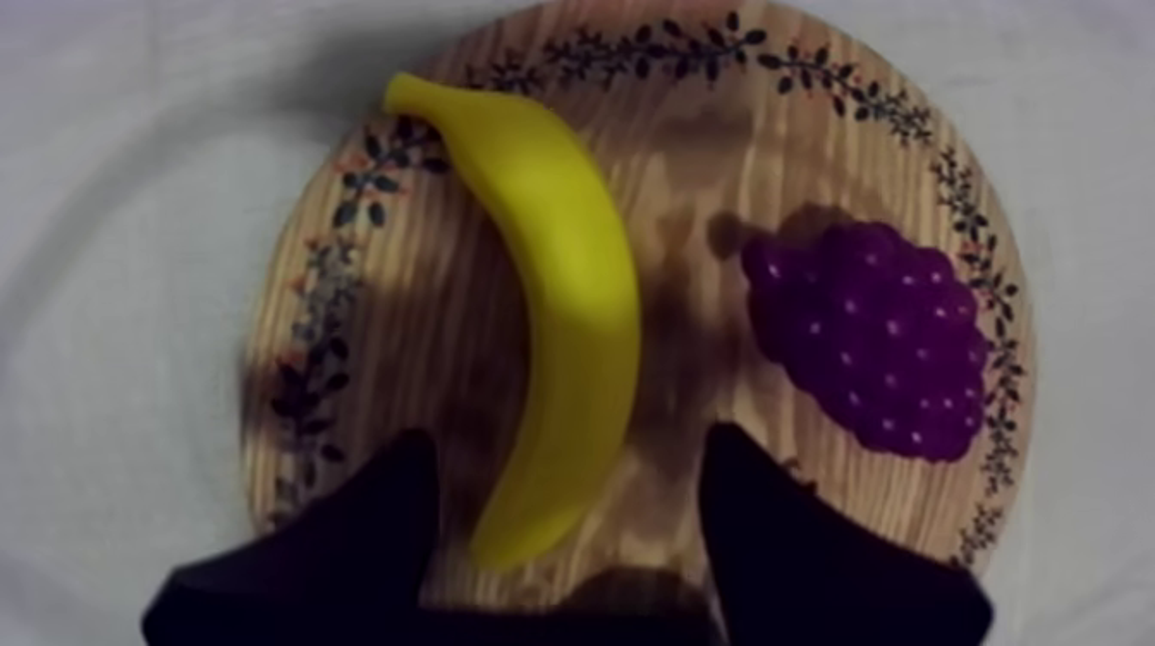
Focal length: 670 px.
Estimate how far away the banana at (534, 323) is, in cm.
18.7
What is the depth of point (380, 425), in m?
0.19
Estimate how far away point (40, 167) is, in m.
0.16
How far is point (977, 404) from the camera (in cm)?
20.1
